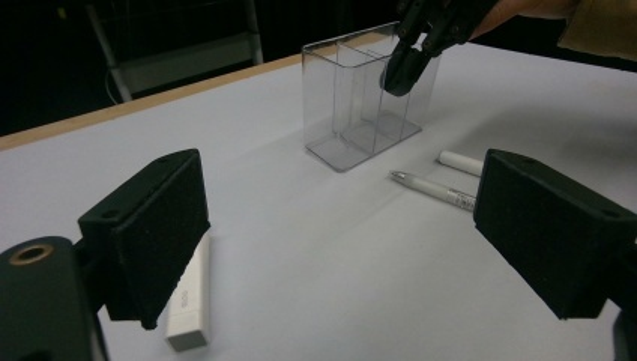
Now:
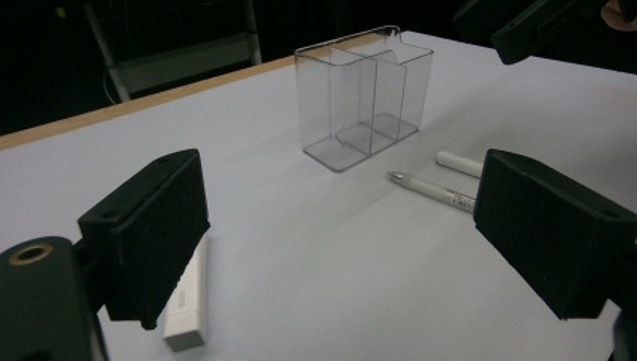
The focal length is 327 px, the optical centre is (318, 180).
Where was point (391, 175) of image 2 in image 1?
[394, 175]
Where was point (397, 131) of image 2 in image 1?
[401, 131]
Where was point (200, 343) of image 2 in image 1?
[203, 343]
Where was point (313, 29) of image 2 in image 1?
[314, 29]
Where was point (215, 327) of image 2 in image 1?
[218, 326]
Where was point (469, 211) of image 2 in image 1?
[471, 211]
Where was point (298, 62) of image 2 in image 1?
[305, 60]
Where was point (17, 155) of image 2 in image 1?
[19, 155]
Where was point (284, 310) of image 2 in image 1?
[287, 310]
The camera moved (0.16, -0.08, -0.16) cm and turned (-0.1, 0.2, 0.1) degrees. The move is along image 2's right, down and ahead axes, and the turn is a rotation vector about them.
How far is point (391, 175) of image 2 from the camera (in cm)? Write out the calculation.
Match in image 1: (394, 175)
Lens distortion: small
Without the rotation = (394, 175) rotated by (0.1, -0.2, -0.1) degrees = (393, 174)
Parallax in x = 393 − 391 = 2 px, too small to triangulate
Depth by eye ≈ 29.7 cm
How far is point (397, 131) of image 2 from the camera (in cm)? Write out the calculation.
Match in image 1: (401, 131)
Lens distortion: small
Without the rotation = (401, 131) rotated by (0.1, -0.2, -0.1) degrees = (400, 130)
Parallax in x = 400 − 397 = 3 px, too small to triangulate
Depth by eye ≈ 33.9 cm
